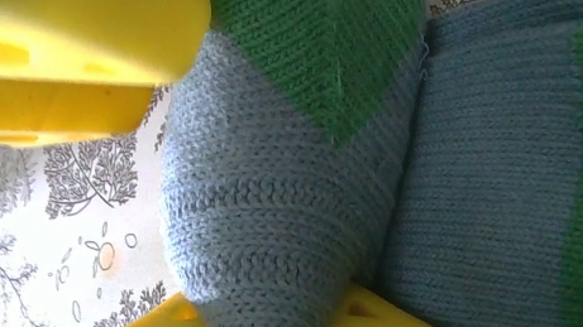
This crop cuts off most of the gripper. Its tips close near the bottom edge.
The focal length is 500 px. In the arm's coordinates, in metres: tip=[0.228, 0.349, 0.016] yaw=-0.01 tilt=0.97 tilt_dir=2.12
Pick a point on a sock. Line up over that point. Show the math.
Sock: pixel (291, 110)
Going straight down, the gripper lands at: (271, 320)
Offset right in the image ≈ 0.022 m
Offset up in the image ≈ 0.030 m
Image right, in the arm's axes = (cos(yaw), sin(yaw)) = (cos(-0.01), sin(-0.01)) = (1.000, -0.010)
Image up, in the arm's axes = (-sin(yaw), cos(yaw)) = (0.010, 1.000)
Move = offset right × image right + offset up × image up = 0.022 × (1.000, -0.010) + 0.030 × (0.010, 1.000) = (0.022, 0.030) m
Target = tip + move = (0.228, 0.349) + (0.022, 0.030) = (0.250, 0.379) m
Distance to move = √(0.022² + 0.030²) = 0.037 m
Lined up to begin with (within 0.02 m)? 0.037 ≥ 0.02, so no
